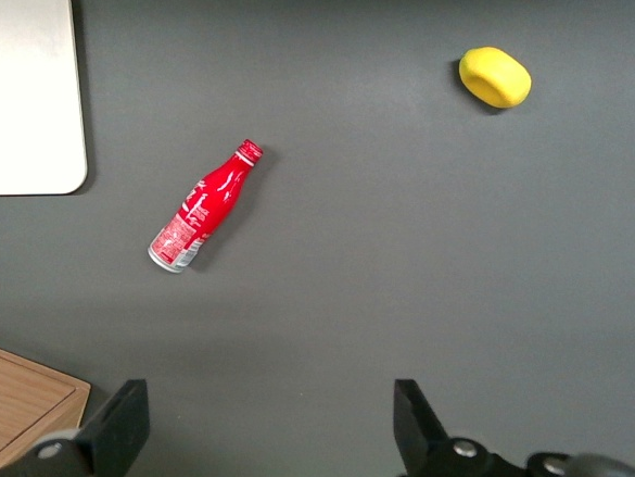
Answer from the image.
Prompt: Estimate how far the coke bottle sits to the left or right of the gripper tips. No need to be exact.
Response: Should be 98 mm left.

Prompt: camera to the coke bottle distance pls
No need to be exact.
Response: The camera is 501 mm from the coke bottle.

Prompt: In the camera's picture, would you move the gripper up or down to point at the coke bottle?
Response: Direction: up.

